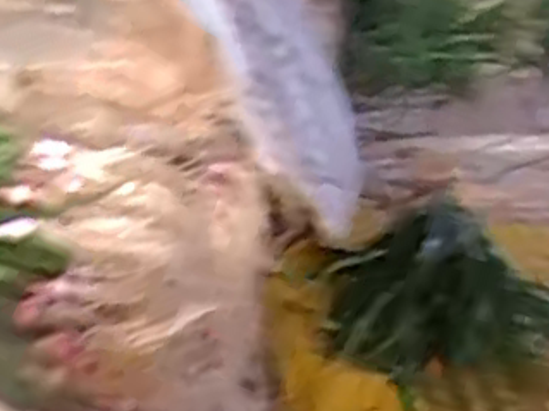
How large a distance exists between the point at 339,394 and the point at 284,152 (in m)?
0.278

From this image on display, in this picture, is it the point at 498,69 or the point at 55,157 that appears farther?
the point at 498,69

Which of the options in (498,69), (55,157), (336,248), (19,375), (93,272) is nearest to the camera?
(19,375)

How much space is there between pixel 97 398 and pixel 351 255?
717 millimetres

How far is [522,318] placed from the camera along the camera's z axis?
4.423 ft

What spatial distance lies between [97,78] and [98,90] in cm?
1.5

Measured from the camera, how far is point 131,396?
728 mm

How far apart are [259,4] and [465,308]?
450mm

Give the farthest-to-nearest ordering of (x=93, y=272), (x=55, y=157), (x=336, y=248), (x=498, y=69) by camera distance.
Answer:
(x=498, y=69) > (x=336, y=248) > (x=55, y=157) > (x=93, y=272)

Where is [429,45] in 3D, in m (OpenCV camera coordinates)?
(0.343, -0.356, 2.306)

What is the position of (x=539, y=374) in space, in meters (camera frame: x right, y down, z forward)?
(0.323, 0.207, 1.266)

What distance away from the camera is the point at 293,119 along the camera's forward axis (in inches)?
45.95

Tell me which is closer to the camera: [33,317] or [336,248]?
[33,317]

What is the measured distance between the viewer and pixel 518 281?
1472 mm

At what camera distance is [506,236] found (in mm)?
1598

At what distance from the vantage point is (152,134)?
1007 millimetres

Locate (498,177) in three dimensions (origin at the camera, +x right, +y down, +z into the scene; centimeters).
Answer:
(39.8, -4.9, 185.1)

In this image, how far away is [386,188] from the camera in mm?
1729

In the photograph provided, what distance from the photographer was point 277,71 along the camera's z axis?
3.853ft

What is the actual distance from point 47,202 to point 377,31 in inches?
58.26

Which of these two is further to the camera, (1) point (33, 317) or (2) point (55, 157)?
(2) point (55, 157)

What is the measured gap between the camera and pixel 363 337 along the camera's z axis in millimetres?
1260

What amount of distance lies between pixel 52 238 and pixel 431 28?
66.02 inches
